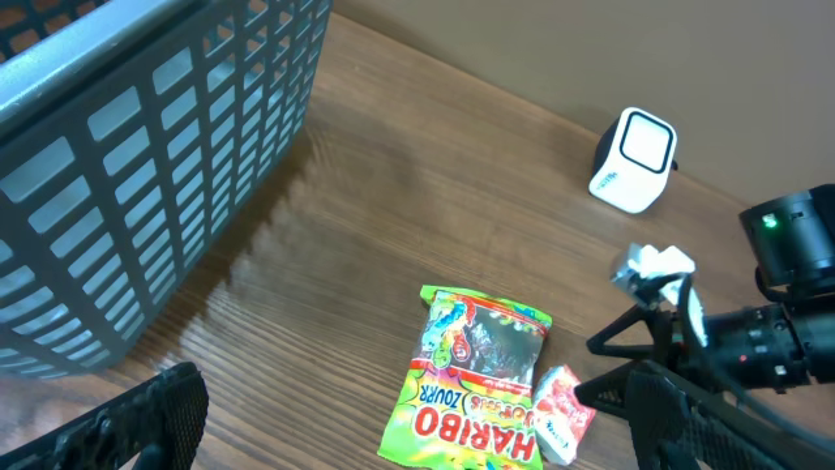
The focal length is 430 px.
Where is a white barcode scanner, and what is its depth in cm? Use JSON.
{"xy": [636, 148], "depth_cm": 57.9}
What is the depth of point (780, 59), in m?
0.55
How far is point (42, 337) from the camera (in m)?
0.22
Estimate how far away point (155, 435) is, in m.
0.08
